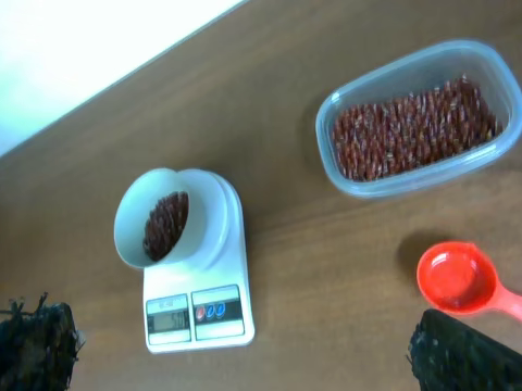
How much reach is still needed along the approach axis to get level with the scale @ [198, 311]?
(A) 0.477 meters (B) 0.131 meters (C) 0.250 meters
C
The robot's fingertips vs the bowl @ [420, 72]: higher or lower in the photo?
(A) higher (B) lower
B
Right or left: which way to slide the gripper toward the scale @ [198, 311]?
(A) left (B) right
A
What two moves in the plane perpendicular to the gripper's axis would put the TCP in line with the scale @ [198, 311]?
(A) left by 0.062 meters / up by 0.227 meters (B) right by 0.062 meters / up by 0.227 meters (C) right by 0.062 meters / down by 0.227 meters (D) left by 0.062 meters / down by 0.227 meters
D
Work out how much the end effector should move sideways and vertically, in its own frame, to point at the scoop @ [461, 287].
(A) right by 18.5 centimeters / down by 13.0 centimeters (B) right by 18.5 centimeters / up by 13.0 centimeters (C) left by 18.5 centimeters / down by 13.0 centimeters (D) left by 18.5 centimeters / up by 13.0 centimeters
A
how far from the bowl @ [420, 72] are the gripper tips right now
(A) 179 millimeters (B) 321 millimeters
B
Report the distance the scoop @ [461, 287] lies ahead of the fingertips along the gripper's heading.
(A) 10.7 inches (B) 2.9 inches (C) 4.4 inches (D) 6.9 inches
D
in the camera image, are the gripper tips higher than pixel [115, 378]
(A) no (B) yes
B
